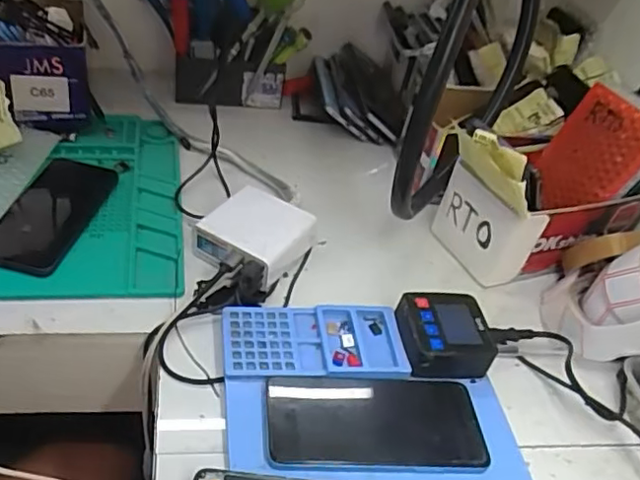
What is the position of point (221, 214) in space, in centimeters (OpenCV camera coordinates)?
(-9.7, -2.3, 56.7)

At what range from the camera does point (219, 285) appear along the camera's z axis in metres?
0.531

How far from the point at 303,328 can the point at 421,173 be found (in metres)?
0.264

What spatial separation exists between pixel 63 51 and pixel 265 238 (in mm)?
317

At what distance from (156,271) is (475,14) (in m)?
0.464

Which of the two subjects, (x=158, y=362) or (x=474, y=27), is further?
(x=474, y=27)

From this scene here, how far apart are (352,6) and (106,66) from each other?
1.171 ft

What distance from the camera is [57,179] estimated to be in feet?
3.017

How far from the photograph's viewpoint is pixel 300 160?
2.630 ft

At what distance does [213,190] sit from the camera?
67.4 centimetres

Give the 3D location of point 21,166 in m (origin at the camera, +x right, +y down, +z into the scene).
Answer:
(-0.315, -0.076, 0.604)

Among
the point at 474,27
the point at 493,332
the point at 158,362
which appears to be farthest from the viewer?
the point at 474,27

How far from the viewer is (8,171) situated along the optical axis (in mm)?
598

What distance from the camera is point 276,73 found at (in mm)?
790

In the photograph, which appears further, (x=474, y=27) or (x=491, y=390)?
(x=474, y=27)

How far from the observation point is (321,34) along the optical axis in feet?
2.913

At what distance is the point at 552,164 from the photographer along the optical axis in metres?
0.633

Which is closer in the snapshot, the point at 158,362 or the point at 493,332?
the point at 158,362

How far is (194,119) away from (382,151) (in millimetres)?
246

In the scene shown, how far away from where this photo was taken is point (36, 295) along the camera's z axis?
0.496m

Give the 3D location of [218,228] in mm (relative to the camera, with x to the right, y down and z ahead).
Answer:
(-96, -10, 548)

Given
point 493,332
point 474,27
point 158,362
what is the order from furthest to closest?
point 474,27 → point 493,332 → point 158,362

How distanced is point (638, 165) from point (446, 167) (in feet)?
0.547
